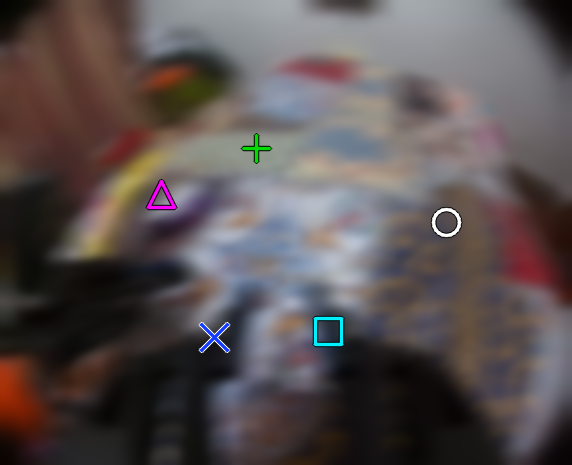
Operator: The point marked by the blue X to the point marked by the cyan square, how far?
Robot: 1.7 in.
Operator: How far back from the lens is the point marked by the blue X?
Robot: 2.9 in.
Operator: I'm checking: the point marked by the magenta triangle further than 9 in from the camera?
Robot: Yes.
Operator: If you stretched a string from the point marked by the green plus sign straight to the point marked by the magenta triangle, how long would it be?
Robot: 6.2 in.
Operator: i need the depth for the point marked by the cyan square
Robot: 3.2 in.
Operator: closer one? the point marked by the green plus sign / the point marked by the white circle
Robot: The point marked by the white circle.
